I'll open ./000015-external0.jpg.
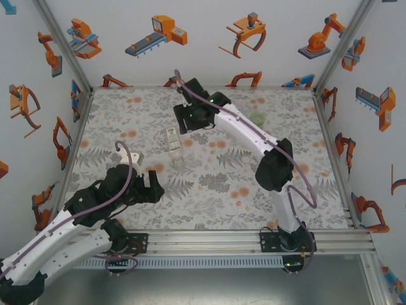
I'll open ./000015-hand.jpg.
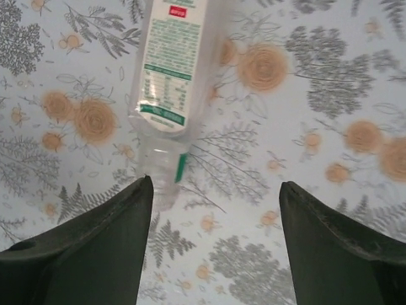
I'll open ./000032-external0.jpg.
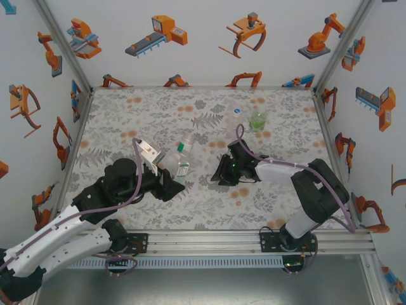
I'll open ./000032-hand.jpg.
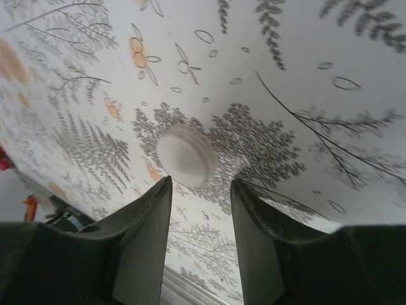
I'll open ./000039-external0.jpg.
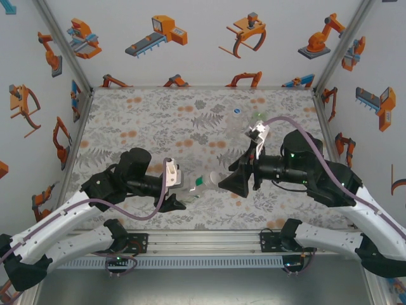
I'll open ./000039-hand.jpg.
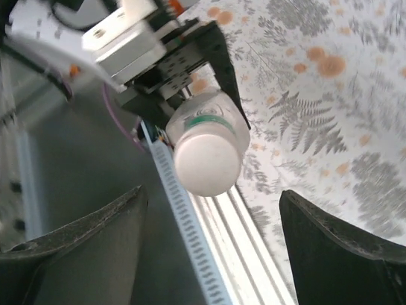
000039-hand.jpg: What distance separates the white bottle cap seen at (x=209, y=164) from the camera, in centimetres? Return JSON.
{"value_cm": 16.5}

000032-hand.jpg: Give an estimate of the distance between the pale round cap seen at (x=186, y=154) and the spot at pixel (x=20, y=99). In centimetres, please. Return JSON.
{"value_cm": 26.8}

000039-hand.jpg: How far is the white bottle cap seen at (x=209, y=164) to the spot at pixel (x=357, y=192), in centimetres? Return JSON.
{"value_cm": 36.1}

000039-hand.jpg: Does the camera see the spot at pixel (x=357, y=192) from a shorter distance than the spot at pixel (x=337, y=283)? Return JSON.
{"value": false}

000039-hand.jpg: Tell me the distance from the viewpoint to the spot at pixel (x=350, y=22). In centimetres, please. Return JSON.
{"value_cm": 53.5}

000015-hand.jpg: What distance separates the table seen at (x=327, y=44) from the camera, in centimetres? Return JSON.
{"value_cm": 26.6}

